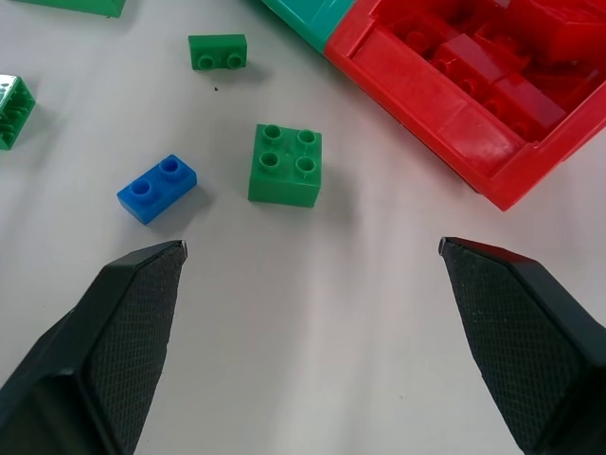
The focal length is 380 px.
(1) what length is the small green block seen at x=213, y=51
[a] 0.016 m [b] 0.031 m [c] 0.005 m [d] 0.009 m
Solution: b
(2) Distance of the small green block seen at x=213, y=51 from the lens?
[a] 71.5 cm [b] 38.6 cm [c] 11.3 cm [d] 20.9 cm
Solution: d
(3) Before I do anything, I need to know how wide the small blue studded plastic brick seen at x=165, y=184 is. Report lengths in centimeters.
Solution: 1.8 cm
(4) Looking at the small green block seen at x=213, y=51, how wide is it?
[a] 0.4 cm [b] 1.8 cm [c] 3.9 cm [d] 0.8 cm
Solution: b
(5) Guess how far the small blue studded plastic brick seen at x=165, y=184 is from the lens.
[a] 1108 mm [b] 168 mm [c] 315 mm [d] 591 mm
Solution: b
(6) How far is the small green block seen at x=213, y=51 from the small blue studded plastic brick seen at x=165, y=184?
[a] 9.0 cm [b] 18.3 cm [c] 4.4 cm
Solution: a
